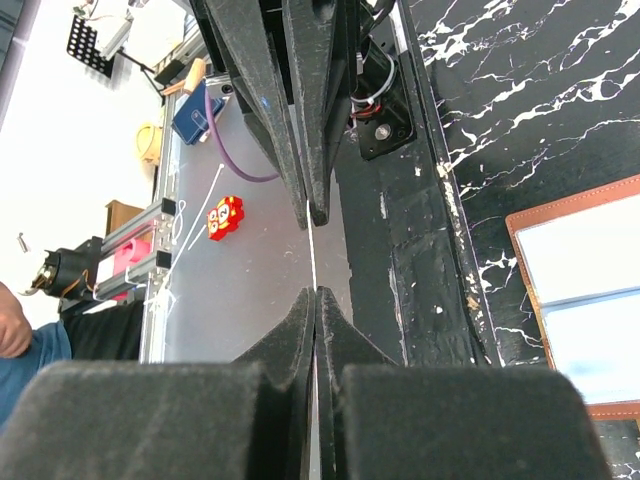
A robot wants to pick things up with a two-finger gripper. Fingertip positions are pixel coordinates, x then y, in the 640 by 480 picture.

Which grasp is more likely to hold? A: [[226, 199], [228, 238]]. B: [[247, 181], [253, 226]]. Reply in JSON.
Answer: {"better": "A", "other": "misses"}

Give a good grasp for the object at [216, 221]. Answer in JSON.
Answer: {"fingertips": [[222, 245], [235, 191]]}

